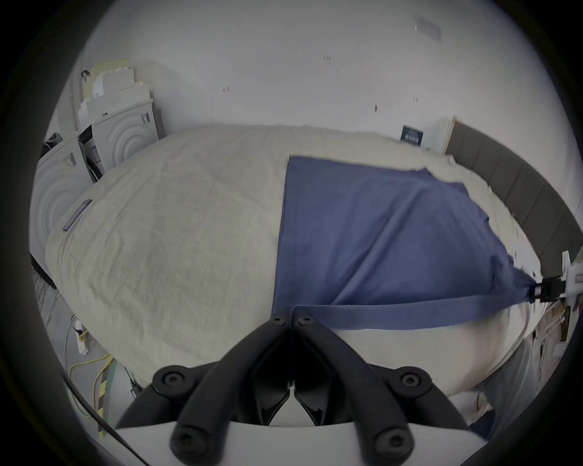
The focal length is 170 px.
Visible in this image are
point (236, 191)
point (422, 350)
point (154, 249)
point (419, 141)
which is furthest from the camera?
point (419, 141)

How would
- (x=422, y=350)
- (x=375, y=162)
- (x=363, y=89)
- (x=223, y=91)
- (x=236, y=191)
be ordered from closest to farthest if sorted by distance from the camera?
(x=422, y=350) → (x=236, y=191) → (x=375, y=162) → (x=363, y=89) → (x=223, y=91)

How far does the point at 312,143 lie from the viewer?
1.922 feet

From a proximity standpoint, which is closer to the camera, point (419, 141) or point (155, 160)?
point (155, 160)

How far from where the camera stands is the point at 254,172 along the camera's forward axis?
1.293 ft

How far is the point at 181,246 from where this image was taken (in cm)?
23.3

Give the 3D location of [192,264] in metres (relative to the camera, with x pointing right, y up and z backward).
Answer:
(-0.138, -0.044, -0.213)

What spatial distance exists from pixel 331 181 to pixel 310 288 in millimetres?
262

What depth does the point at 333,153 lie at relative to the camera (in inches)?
20.38

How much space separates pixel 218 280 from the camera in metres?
0.20

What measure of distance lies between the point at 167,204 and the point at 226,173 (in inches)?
6.42

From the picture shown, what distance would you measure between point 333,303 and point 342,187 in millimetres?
260

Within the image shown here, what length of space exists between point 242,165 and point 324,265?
346 millimetres

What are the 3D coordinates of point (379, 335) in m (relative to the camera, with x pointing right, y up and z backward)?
(0.100, -0.116, -0.158)

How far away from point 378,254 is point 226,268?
0.22 m

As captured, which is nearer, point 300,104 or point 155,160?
point 155,160

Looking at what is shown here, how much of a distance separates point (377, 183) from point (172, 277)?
1.528 ft

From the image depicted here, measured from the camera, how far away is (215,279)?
0.20 meters

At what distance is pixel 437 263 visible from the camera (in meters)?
0.23

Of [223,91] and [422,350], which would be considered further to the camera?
[223,91]

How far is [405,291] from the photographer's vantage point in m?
0.20

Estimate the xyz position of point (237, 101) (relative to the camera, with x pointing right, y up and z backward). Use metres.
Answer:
(-0.359, 0.879, -0.887)

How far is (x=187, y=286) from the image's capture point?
0.19 metres
